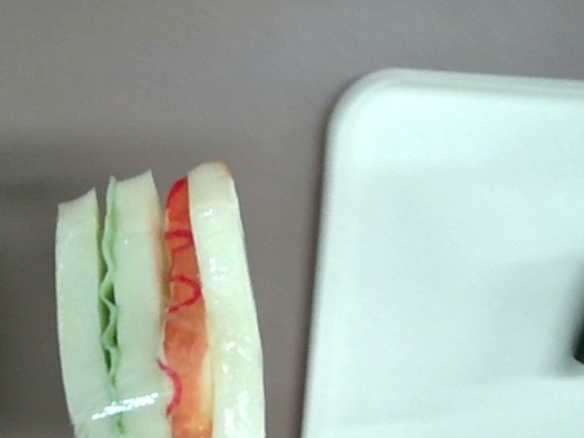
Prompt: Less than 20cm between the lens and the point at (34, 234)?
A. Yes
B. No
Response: B

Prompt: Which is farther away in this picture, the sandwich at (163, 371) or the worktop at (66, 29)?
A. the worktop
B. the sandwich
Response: A

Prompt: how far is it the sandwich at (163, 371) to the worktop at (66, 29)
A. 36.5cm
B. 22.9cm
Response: B

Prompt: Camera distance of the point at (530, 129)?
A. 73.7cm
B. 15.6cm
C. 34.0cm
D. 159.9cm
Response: C

